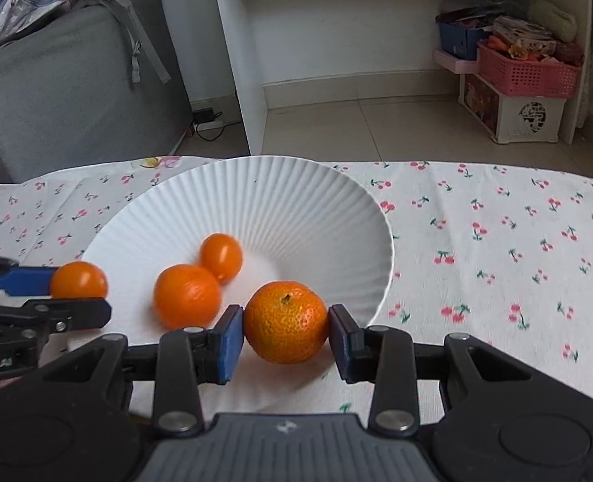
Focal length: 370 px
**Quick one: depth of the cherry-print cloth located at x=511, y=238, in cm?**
24.0

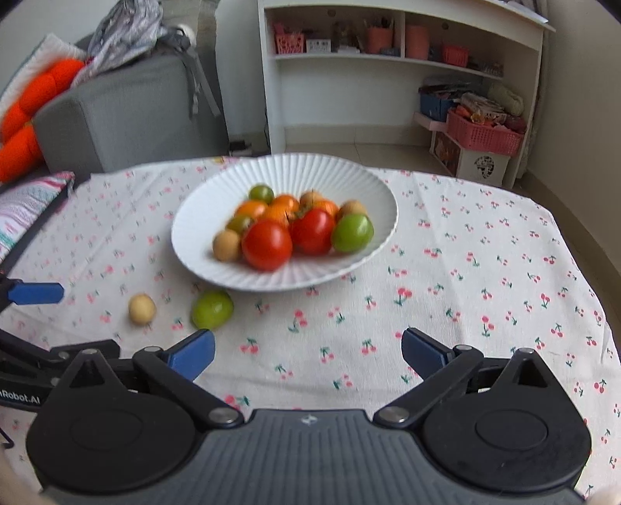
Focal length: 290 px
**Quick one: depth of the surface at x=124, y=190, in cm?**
39.4

